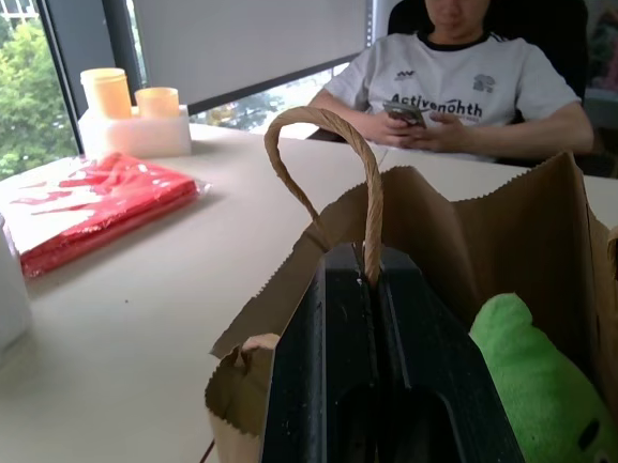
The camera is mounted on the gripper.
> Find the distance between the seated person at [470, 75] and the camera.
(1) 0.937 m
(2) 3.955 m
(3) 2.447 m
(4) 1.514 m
1
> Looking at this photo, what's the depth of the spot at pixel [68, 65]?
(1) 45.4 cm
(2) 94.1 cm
2
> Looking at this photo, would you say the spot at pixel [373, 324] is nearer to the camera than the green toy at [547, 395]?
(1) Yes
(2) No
1
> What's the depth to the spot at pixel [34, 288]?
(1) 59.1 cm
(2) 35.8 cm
2
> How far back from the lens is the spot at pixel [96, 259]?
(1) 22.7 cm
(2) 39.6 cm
2
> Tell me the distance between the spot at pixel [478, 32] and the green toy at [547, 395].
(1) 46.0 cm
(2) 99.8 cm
2
